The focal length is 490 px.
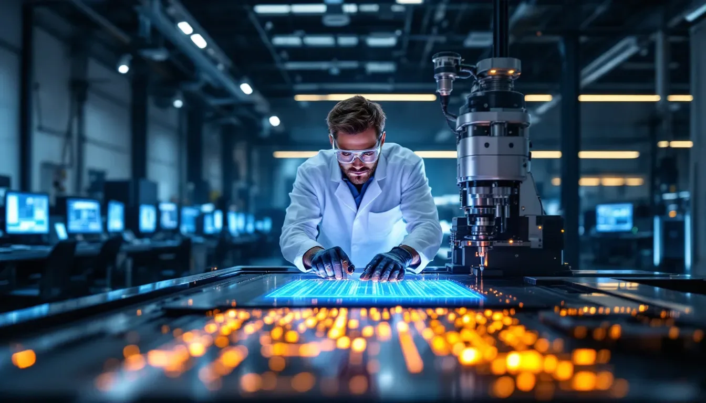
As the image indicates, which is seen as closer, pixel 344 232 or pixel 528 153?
pixel 528 153

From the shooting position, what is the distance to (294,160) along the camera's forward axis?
1331cm

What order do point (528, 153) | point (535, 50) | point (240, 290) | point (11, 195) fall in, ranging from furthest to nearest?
point (535, 50) > point (11, 195) > point (528, 153) > point (240, 290)

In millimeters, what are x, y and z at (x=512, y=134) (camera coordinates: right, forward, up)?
(475, 1450, 199)

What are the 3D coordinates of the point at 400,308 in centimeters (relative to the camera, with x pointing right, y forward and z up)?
(10, 98, -22)

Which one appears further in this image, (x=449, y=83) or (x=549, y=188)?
(x=549, y=188)

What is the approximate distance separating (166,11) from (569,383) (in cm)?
625

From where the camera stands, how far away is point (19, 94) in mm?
6164

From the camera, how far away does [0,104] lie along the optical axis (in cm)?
582

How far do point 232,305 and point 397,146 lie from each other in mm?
1435

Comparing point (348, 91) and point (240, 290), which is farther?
point (348, 91)

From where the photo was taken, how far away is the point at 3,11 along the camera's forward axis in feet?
19.1

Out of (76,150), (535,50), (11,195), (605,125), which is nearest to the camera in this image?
(11,195)

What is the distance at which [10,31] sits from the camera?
19.6 feet

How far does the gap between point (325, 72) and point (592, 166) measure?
7743 mm

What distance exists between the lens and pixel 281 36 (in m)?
8.17

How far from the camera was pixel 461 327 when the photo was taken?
2.68ft

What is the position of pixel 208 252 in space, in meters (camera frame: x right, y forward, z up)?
(-2.49, 8.43, -0.88)

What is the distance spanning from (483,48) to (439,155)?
395 cm

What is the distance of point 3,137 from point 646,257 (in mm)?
9955

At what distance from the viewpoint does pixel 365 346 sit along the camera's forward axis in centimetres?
70

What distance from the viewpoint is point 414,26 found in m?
8.15

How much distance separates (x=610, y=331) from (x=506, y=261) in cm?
87
